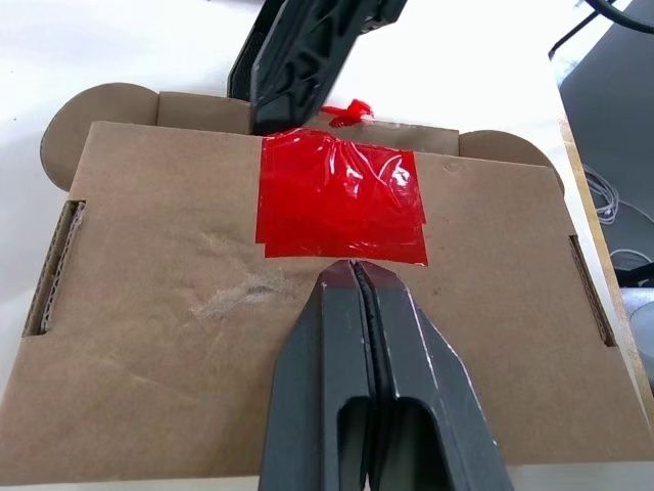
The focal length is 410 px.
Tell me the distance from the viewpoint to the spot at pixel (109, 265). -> 9.5 cm
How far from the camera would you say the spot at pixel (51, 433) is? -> 7.7 cm
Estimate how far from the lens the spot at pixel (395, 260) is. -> 11.0 cm
